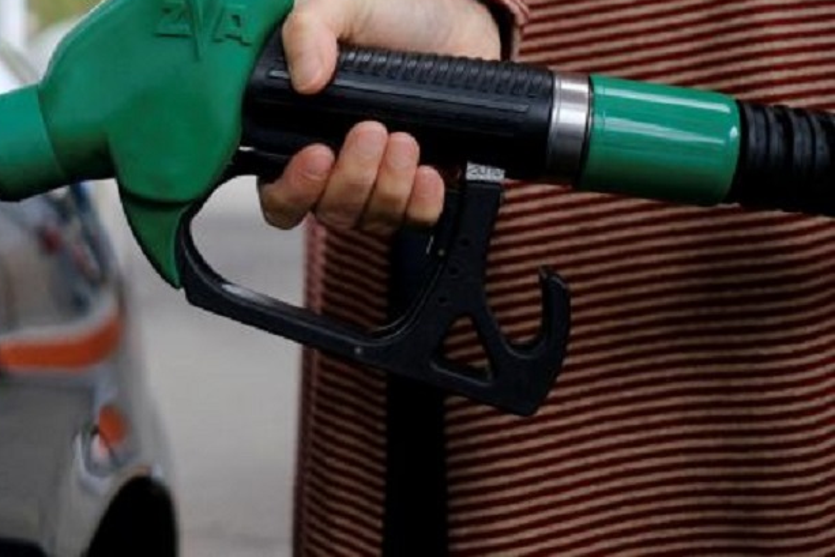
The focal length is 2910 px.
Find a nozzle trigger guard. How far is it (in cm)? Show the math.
Location: (427, 311)
Edges: (176, 264), (565, 335)
Apparent size = sqrt((565 - 176)**2 + (335 - 264)**2) = 395 px
Physical size ~ 16.3 cm
Distance = focal length * physical size / apparent size = 2910 * 16.3 / 395 = 120.1 cm
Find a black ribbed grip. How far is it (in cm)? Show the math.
Location: (409, 104)
Edges: (245, 98), (548, 115)
Apparent size = sqrt((548 - 245)**2 + (115 - 98)**2) = 303 px
Physical size ~ 12.1 cm
Distance = focal length * physical size / apparent size = 2910 * 12.1 / 303 = 116.2 cm
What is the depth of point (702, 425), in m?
1.424
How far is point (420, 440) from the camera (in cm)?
141.4
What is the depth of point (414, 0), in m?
1.287
